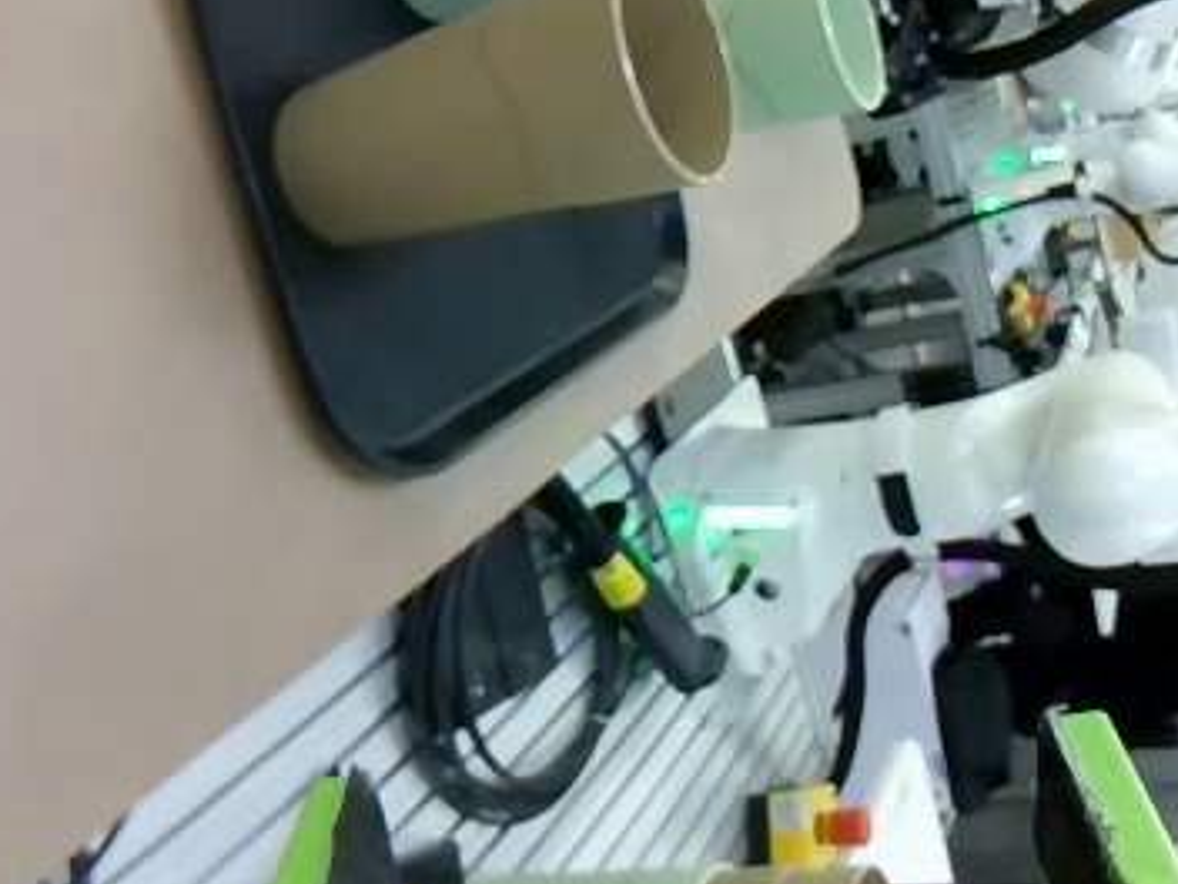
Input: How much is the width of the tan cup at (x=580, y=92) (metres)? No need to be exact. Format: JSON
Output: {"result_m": 0.07}
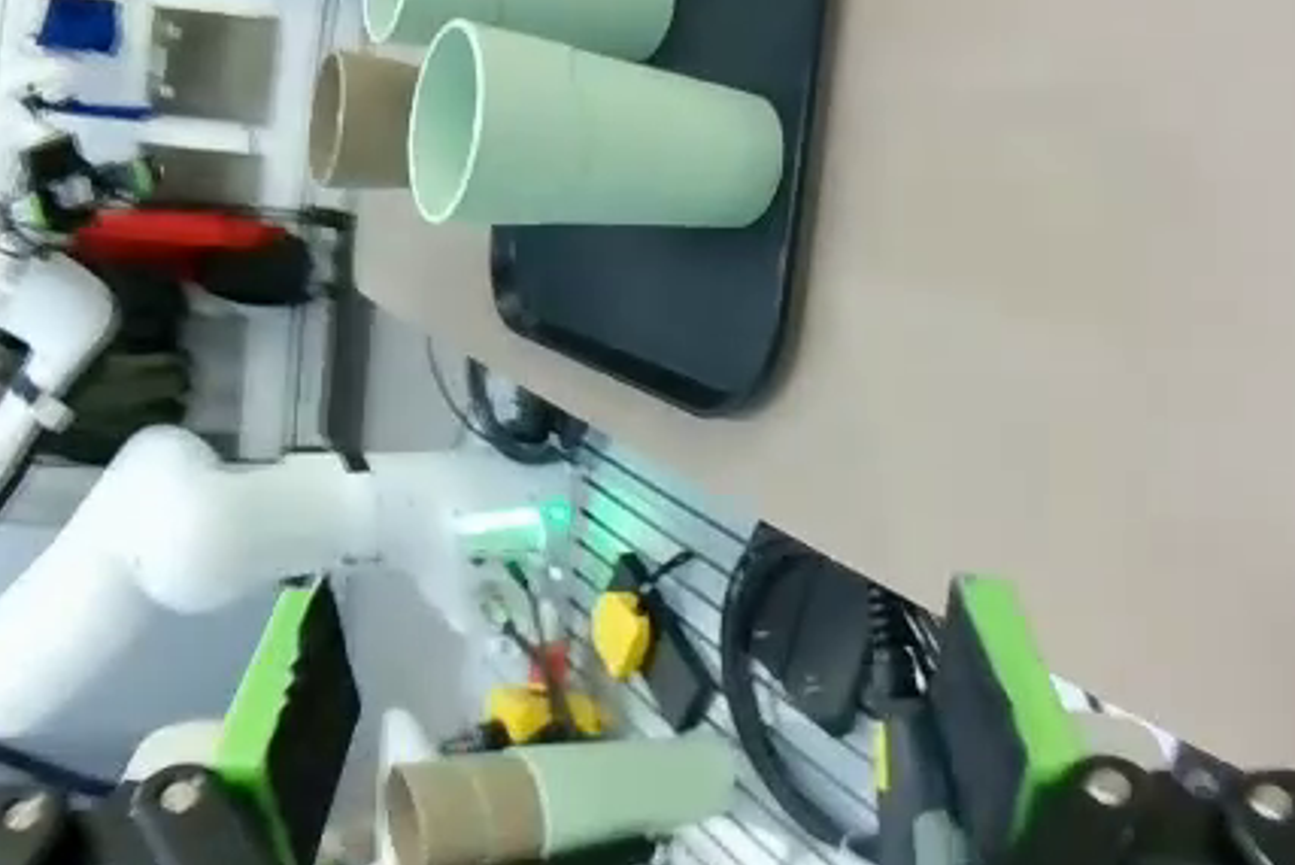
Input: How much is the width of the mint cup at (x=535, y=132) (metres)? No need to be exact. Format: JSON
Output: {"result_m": 0.07}
